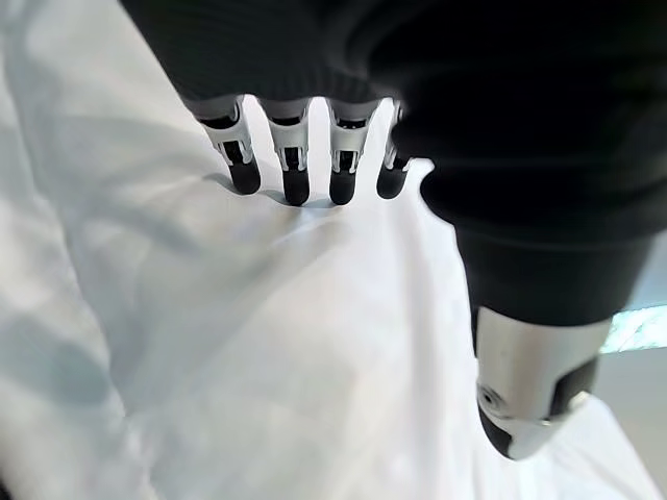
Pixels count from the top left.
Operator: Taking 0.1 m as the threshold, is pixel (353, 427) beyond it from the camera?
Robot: yes
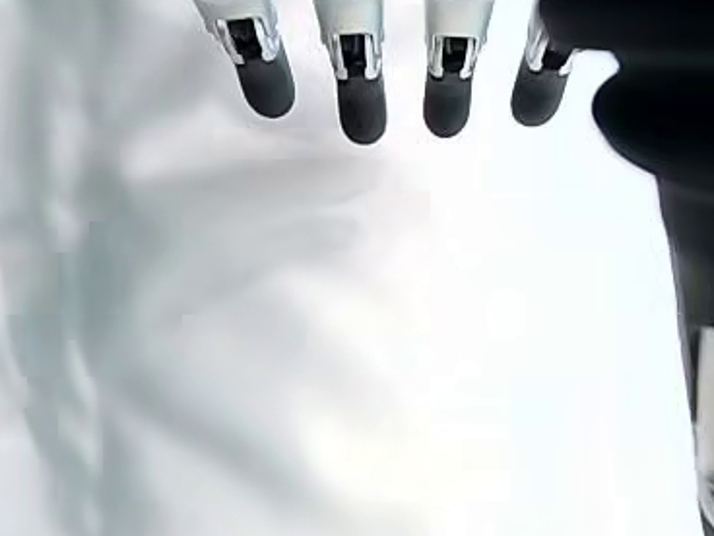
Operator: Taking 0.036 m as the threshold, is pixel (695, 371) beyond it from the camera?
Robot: yes
